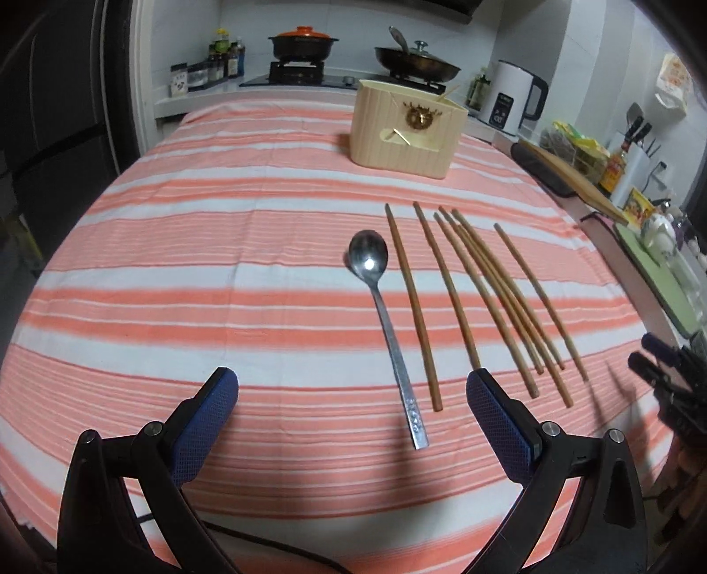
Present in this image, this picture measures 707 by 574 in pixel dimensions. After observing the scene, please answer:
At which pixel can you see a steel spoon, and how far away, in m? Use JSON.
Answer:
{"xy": [385, 318], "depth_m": 0.205}

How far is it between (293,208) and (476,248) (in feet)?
0.681

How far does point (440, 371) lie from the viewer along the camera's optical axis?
181mm

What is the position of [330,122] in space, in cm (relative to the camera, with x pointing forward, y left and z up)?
(51.8, 4.5, 37.3)

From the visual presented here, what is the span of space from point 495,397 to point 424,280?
0.161m

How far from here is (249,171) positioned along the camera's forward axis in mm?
324

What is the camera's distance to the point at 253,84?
1.942ft

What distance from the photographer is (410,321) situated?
206 mm

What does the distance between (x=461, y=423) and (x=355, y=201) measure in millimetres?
252

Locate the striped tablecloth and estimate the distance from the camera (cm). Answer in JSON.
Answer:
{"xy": [221, 265], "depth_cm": 21.5}

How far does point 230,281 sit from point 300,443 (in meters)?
0.135

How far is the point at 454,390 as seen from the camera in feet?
0.564

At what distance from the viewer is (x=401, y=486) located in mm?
126

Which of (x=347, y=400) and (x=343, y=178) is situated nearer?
(x=347, y=400)

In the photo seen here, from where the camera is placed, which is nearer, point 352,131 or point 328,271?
point 328,271

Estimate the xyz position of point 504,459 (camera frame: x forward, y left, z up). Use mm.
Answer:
(69, -52, -57)

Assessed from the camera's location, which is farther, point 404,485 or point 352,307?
point 352,307

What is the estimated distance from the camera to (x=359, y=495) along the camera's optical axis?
0.396ft

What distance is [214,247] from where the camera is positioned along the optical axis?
0.226m

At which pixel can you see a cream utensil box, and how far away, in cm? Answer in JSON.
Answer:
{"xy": [407, 128], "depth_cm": 33.1}
